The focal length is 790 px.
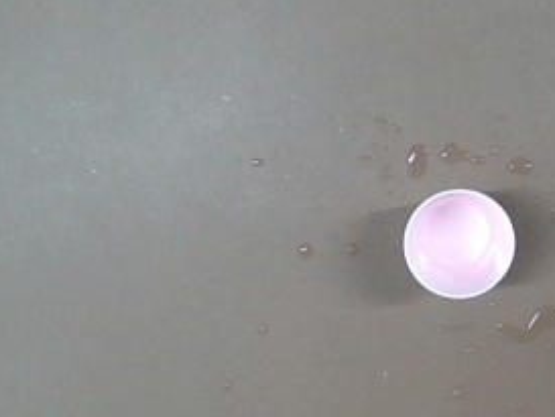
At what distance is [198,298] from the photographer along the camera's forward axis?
664 mm

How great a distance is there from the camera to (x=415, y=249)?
0.550 metres

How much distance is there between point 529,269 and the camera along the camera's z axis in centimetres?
61.1

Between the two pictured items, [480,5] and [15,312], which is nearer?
[480,5]

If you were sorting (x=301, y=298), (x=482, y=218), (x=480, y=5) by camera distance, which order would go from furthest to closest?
(x=301, y=298) → (x=480, y=5) → (x=482, y=218)

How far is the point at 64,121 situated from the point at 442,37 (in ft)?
1.003

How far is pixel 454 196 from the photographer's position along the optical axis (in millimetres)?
547

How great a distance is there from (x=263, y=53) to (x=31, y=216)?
0.232 meters

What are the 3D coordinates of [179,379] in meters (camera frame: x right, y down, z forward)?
(-0.081, 0.144, 0.673)

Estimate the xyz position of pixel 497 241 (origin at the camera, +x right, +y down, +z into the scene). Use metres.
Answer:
(0.154, 0.022, 0.539)

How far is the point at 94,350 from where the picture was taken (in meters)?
0.684

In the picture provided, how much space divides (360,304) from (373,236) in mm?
56

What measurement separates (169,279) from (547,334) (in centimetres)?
31.3

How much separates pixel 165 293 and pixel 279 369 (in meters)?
0.112

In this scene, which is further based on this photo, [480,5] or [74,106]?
[74,106]

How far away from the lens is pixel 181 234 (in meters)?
0.662

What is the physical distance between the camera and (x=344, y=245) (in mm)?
637

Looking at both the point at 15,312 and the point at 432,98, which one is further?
the point at 15,312

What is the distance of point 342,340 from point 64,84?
299 millimetres

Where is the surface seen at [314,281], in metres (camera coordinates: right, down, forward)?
(0.031, 0.060, 0.645)

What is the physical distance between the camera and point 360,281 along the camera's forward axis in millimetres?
637

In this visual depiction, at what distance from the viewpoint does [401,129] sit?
2.040 ft

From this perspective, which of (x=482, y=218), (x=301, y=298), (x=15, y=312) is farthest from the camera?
(x=15, y=312)
